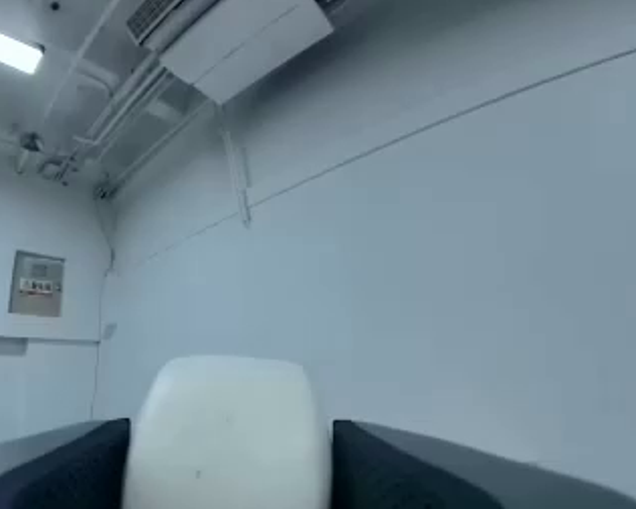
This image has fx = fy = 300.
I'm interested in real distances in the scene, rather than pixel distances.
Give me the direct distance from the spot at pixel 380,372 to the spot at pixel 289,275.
2.0 feet
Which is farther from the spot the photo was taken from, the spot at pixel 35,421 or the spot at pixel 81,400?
the spot at pixel 81,400
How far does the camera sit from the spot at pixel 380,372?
3.9 feet
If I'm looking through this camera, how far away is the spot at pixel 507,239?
3.6 feet
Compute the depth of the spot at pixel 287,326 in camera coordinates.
4.7 feet
